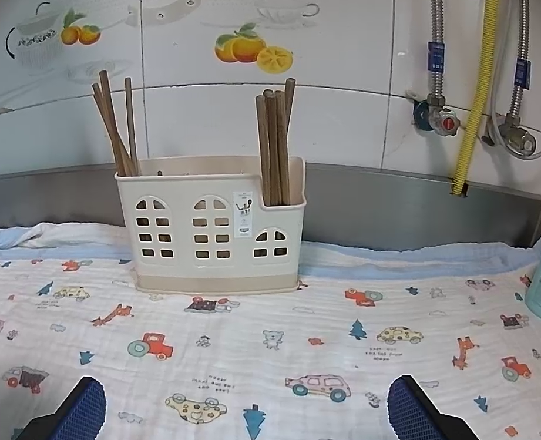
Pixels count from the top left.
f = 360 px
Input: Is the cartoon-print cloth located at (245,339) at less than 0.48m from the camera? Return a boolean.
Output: true
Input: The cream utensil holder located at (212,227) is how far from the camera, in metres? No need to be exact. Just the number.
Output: 0.37
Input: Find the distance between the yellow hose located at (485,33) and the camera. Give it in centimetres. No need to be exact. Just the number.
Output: 37
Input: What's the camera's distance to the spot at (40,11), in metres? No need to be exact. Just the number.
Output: 0.39
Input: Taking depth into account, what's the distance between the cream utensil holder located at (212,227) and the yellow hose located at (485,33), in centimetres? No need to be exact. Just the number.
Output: 43
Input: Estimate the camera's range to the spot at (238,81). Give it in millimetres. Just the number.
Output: 455
